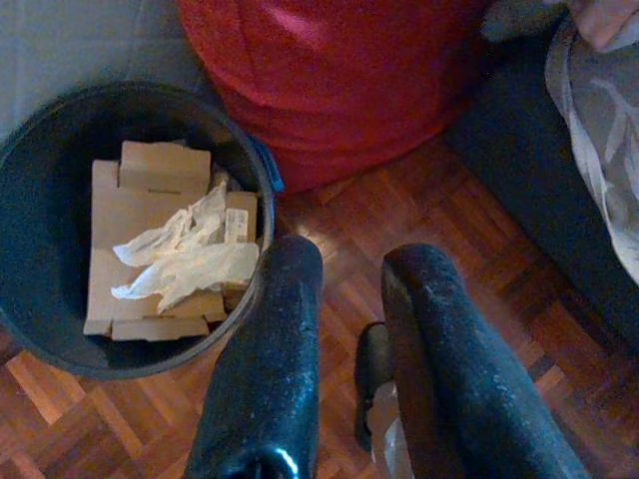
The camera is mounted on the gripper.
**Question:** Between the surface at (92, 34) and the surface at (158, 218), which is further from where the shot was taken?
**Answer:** the surface at (158, 218)

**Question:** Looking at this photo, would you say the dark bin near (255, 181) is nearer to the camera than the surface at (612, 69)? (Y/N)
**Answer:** N

